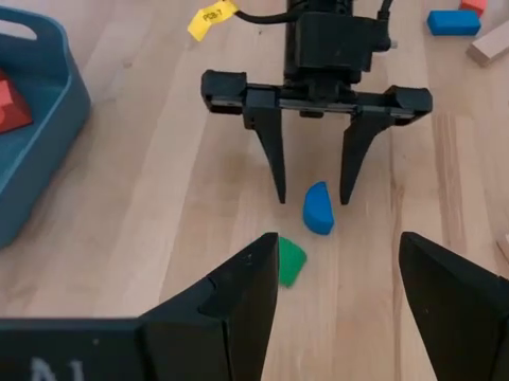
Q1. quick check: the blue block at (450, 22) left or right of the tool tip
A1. Right.

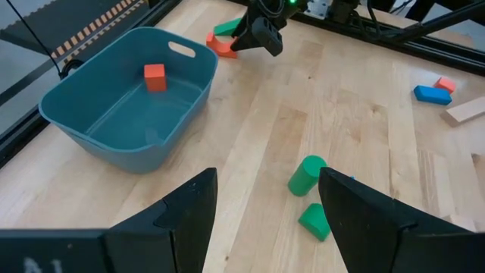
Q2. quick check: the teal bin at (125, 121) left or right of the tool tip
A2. Left.

